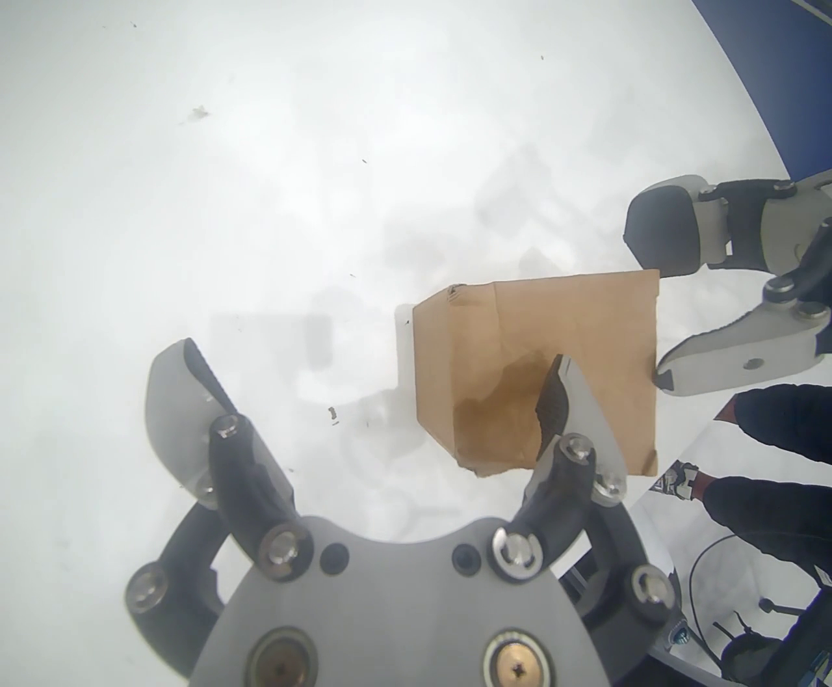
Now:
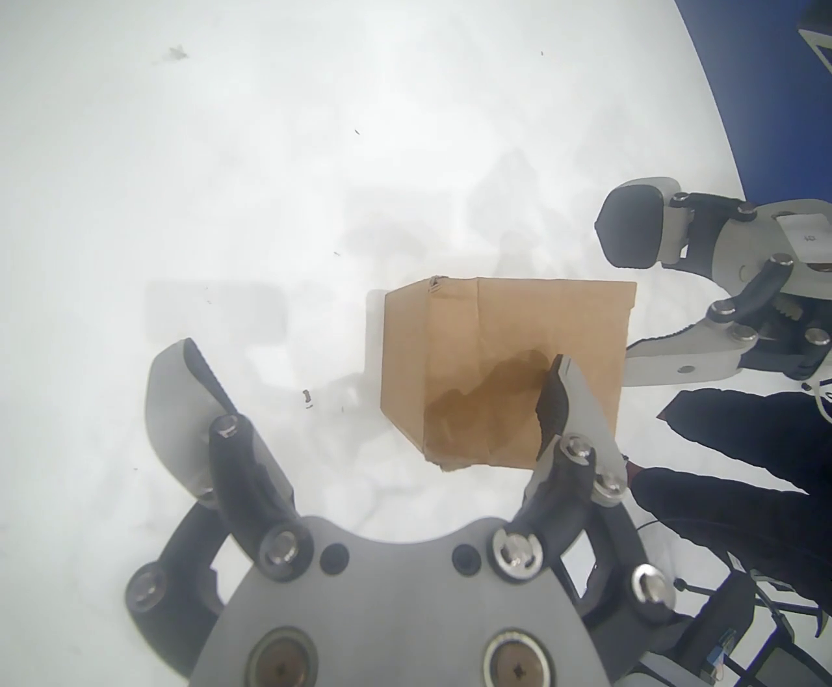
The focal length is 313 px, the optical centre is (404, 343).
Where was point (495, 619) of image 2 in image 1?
on the gripper
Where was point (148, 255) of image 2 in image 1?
[193, 292]
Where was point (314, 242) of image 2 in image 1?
[338, 266]
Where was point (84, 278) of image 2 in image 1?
[139, 316]
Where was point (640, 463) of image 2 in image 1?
[712, 473]
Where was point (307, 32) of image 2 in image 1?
[317, 76]
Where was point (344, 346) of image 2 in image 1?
[372, 362]
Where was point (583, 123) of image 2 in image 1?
[596, 119]
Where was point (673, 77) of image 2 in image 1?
[688, 60]
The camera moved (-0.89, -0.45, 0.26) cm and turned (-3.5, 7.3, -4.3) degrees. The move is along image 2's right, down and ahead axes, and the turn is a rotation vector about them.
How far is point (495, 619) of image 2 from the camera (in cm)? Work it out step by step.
In image 1: it moves with the camera, so can't triangulate
Estimated depth ≈ 4.9 cm
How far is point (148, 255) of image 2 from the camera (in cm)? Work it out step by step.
In image 1: (193, 292)
Lens distortion: too large to triangulate
Estimated depth ≈ 16.3 cm
